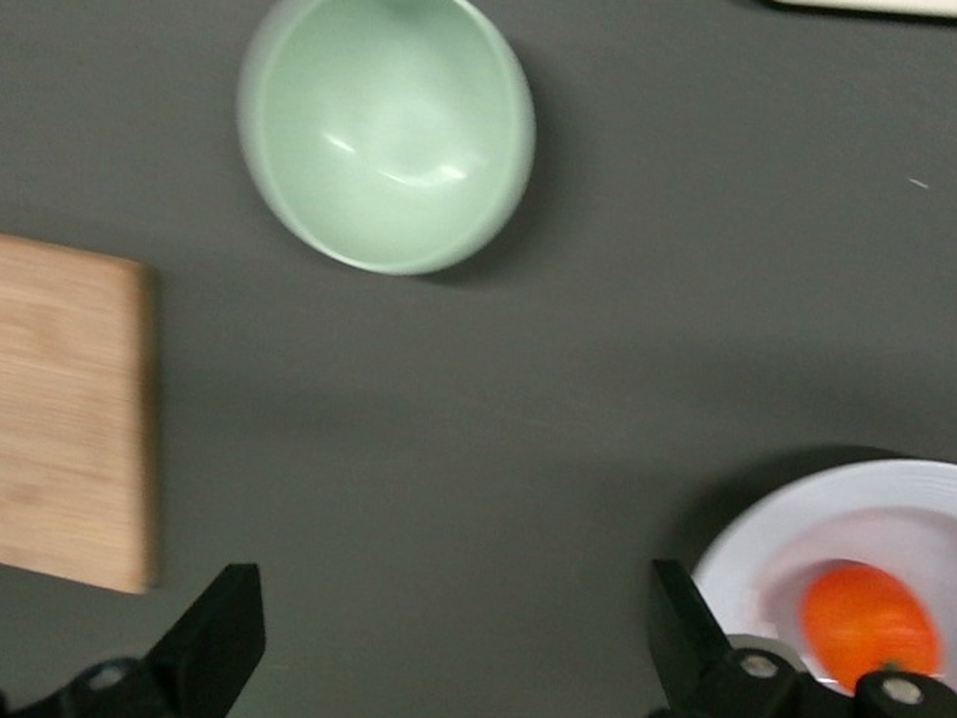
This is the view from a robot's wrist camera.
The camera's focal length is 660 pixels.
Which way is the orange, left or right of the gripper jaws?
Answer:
Right
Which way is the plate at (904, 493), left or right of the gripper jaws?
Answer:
Right
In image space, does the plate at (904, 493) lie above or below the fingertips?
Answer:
Above
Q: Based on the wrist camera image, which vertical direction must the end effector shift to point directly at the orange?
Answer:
Down
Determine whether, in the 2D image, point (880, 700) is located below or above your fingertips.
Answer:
Below
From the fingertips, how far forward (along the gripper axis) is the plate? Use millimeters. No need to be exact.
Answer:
196mm
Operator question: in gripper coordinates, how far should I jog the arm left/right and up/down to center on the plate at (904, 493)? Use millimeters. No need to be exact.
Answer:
233mm right, 31mm down
